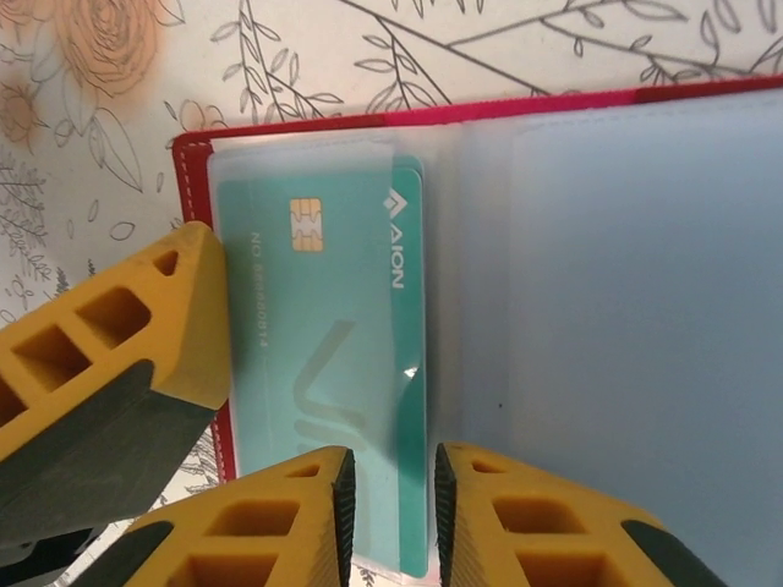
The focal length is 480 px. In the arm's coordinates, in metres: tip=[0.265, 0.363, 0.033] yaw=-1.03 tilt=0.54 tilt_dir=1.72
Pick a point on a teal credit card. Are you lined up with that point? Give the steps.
Teal credit card: pixel (332, 318)
Spot straight below the gripper: (418, 442)
Offset right in the picture ≈ -0.020 m
Offset up in the picture ≈ 0.025 m
Picture right, in the arm's axes = (cos(yaw), sin(yaw)) = (cos(-1.03), sin(-1.03)) = (0.515, -0.857)
Picture up, in the arm's axes = (-sin(yaw), cos(yaw)) = (0.857, 0.515)
Move = offset right × picture right + offset up × picture up = -0.020 × (0.515, -0.857) + 0.025 × (0.857, 0.515) = (0.011, 0.030) m
Goal = tip + move = (0.265, 0.363) + (0.011, 0.030) = (0.276, 0.393) m
Length of the move = √(0.011² + 0.030²) = 0.032 m
Lined up (within 0.02 m)? 0.032 ≥ 0.02, so no
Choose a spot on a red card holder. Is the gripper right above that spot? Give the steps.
Red card holder: pixel (197, 152)
Spot straight below the gripper: (418, 442)
Offset right in the picture ≈ -0.064 m
Offset up in the picture ≈ 0.061 m
Picture right, in the arm's axes = (cos(yaw), sin(yaw)) = (cos(-1.03), sin(-1.03)) = (0.515, -0.857)
Picture up, in the arm's axes = (-sin(yaw), cos(yaw)) = (0.857, 0.515)
Move = offset right × picture right + offset up × picture up = -0.064 × (0.515, -0.857) + 0.061 × (0.857, 0.515) = (0.019, 0.086) m
Goal = tip + move = (0.265, 0.363) + (0.019, 0.086) = (0.284, 0.449) m
Length of the move = √(0.019² + 0.086²) = 0.088 m
Lined up (within 0.02 m)? 0.088 ≥ 0.02, so no
